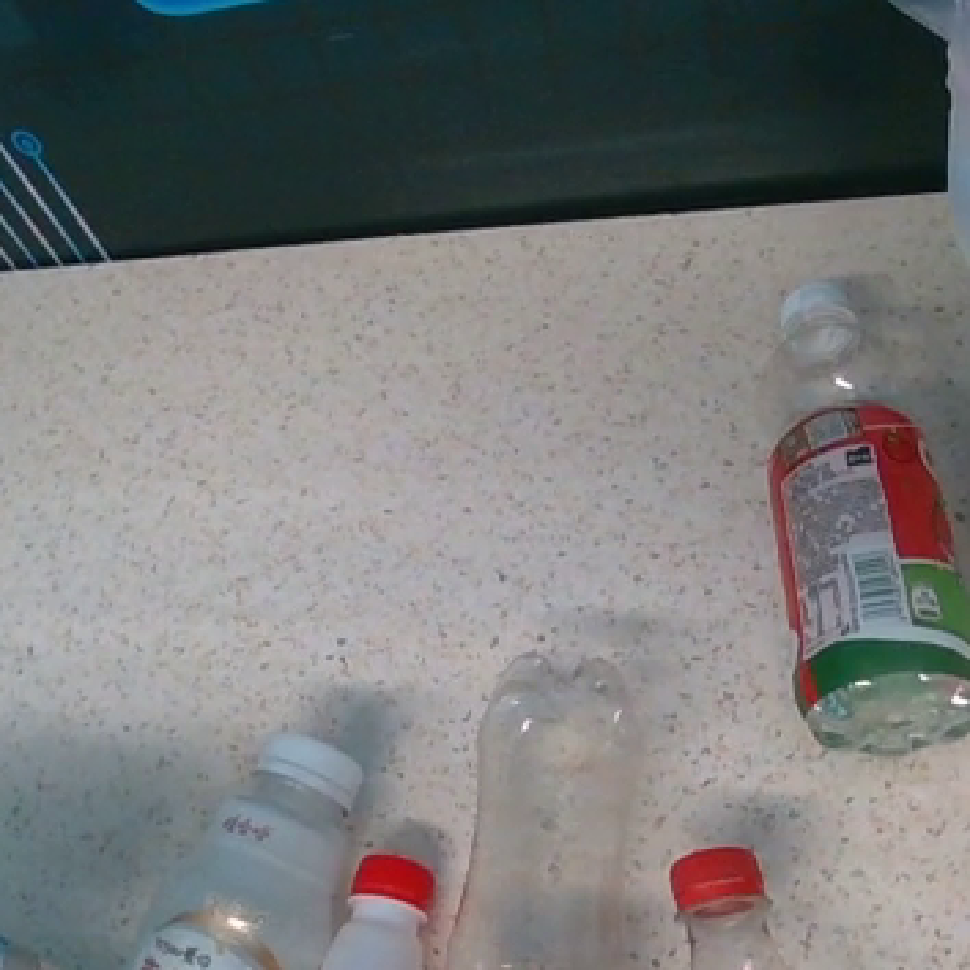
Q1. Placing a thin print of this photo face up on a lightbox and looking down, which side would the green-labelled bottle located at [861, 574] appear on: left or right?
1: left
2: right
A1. 2: right

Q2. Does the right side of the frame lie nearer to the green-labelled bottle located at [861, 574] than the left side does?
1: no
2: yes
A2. 2: yes

